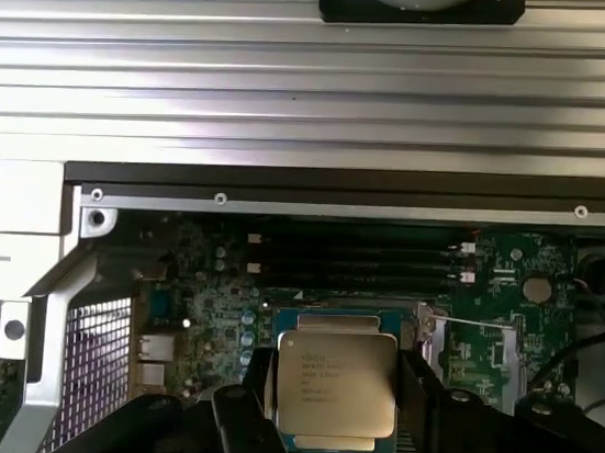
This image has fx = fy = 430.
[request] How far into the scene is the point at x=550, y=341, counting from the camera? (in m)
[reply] Approx. 0.303 m
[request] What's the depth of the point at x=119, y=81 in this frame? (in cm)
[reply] Approx. 35.7 cm
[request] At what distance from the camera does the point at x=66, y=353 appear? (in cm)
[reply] Approx. 18.6 cm
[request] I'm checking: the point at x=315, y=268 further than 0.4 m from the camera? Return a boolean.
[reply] False
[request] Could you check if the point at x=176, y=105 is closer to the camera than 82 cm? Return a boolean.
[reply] True
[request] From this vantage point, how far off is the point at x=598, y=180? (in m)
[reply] Approx. 0.162 m
